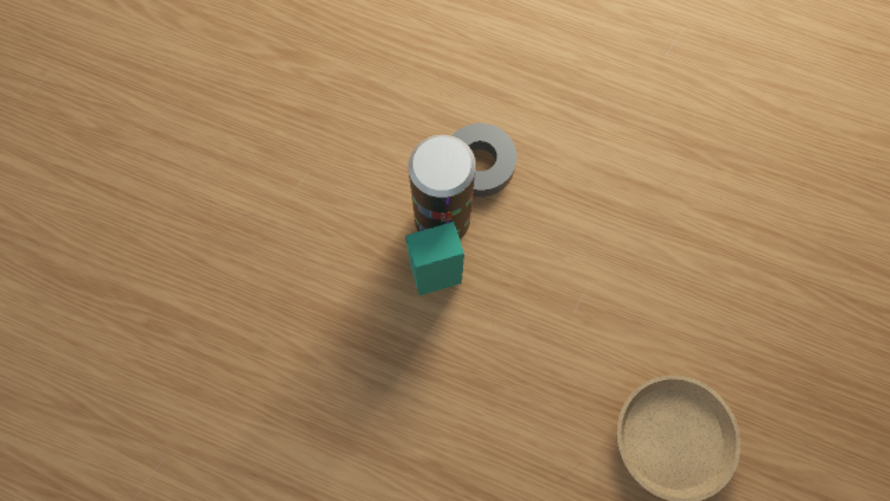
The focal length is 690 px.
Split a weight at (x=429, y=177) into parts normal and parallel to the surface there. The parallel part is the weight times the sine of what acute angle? 1°
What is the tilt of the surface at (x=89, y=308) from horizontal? 0°
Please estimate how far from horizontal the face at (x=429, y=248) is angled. 0°
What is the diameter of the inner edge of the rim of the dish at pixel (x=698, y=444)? 0.098 m
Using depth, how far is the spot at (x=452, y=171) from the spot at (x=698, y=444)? 0.321 m
